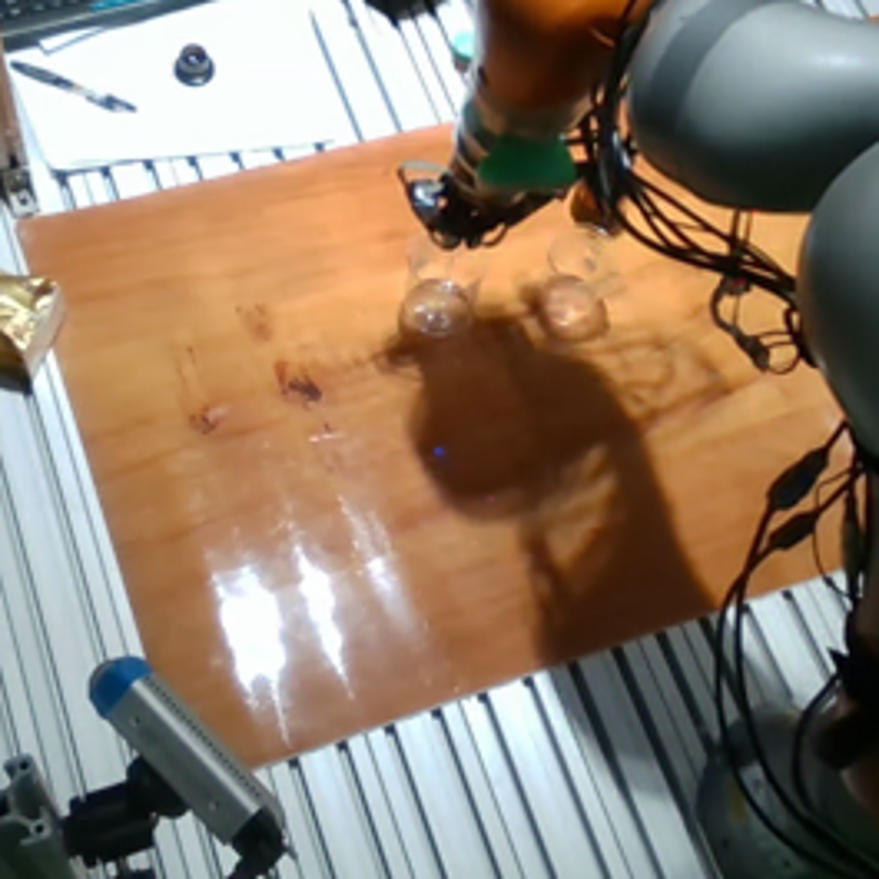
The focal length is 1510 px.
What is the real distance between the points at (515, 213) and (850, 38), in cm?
53.3
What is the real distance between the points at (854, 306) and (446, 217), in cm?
64.9
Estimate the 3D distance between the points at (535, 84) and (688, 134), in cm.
20.9
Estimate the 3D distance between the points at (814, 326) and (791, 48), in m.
0.185
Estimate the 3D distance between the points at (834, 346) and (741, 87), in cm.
18.4
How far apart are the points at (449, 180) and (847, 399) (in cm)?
57.4
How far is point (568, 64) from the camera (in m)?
1.058
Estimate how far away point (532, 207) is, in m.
1.363
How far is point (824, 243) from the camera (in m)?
0.778
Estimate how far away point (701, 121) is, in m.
0.900
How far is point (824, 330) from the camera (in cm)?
78.8
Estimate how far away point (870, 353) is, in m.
0.769
